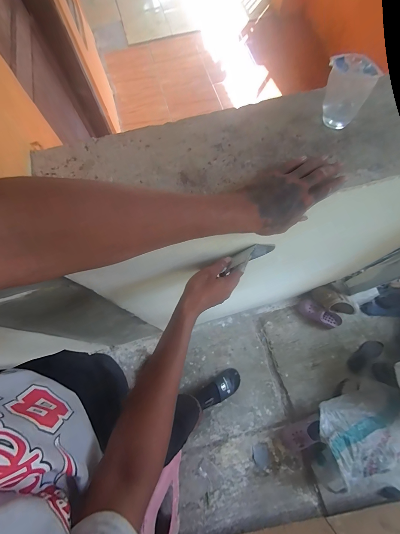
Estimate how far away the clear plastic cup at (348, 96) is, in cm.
37.7
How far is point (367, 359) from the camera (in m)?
1.216
